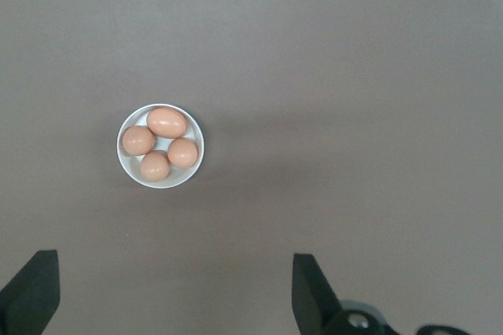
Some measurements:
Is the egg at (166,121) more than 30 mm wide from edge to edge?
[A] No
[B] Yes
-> [B]
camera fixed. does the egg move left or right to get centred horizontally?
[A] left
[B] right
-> [B]
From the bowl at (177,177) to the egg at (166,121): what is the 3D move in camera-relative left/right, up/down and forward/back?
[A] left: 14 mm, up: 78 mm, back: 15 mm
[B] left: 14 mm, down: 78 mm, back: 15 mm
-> [A]
